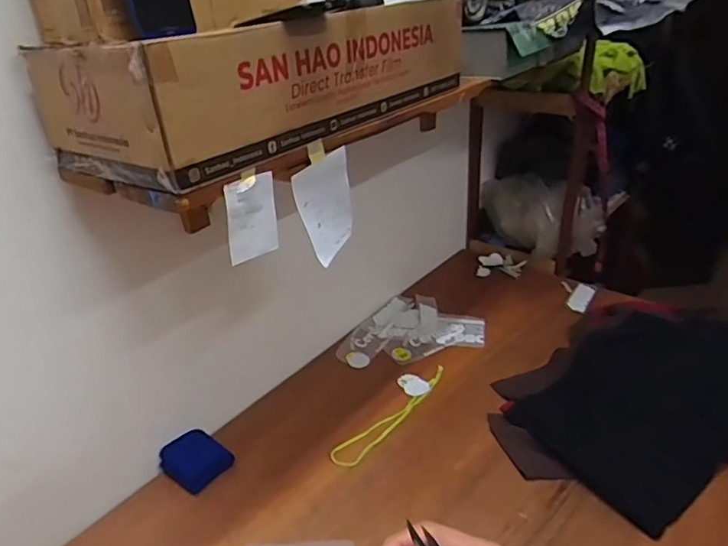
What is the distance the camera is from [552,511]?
980 mm

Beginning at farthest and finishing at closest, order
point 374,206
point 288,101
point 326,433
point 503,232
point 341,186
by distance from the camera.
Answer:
point 503,232 → point 374,206 → point 326,433 → point 341,186 → point 288,101

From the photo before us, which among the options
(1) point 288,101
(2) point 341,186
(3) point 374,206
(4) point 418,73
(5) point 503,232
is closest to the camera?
(1) point 288,101

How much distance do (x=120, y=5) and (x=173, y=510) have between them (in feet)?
2.836

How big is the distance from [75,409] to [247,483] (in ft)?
1.183

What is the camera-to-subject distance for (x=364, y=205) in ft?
4.995

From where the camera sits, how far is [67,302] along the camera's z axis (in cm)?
97.4

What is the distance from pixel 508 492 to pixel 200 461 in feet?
1.967

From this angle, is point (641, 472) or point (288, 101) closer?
point (288, 101)

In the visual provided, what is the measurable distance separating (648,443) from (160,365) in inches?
39.01

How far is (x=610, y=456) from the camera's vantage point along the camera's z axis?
3.801 ft

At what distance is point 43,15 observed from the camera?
66.8cm

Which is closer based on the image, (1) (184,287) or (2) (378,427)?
(1) (184,287)

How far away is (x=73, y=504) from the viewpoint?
100.8 cm

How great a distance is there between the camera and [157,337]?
3.490ft

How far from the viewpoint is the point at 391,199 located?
1.563 metres

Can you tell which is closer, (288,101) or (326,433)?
(288,101)

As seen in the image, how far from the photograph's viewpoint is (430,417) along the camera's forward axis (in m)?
1.204

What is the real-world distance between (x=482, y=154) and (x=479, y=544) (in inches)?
60.80

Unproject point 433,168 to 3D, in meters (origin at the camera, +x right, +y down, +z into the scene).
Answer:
(0.202, -0.307, 1.614)

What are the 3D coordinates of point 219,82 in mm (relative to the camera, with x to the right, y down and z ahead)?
(-159, -208, 589)

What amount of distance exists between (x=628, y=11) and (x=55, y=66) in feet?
3.226

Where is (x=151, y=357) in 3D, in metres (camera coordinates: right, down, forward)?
(-0.429, 0.170, 1.067)
